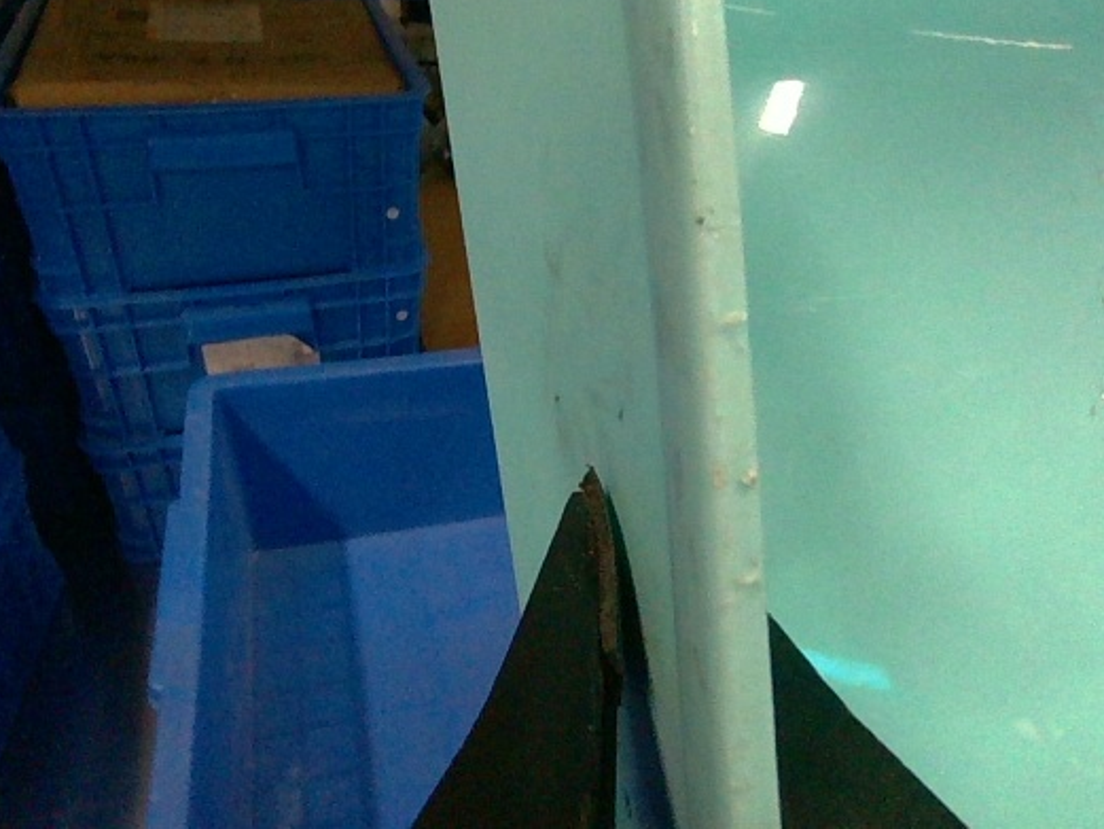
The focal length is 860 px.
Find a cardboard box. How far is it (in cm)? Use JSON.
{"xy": [102, 45], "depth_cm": 70.3}
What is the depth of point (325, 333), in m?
0.77
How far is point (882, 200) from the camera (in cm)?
17.8
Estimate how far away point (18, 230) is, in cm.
73.2
